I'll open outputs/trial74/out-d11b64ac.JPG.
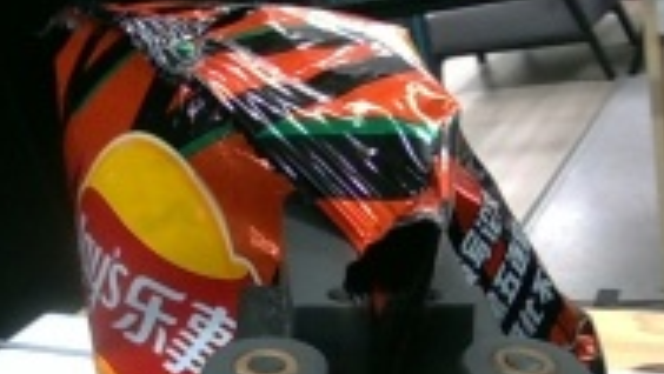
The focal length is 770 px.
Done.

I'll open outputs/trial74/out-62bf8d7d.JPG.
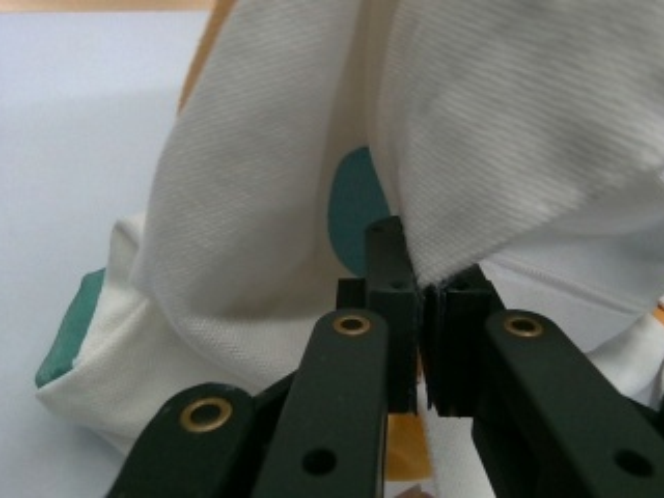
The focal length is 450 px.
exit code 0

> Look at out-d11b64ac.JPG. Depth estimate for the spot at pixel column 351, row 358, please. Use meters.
0.08
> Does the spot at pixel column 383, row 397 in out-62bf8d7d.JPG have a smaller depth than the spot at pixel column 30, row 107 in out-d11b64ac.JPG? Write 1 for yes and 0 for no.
1
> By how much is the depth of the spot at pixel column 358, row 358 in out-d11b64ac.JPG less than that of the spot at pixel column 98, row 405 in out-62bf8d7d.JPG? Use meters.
0.05
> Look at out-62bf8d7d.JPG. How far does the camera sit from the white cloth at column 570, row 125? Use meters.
0.07
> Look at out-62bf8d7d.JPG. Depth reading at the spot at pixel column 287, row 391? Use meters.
0.07
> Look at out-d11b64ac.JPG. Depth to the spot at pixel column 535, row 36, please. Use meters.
3.28
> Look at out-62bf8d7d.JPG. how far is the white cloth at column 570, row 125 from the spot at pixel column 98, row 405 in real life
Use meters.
0.14
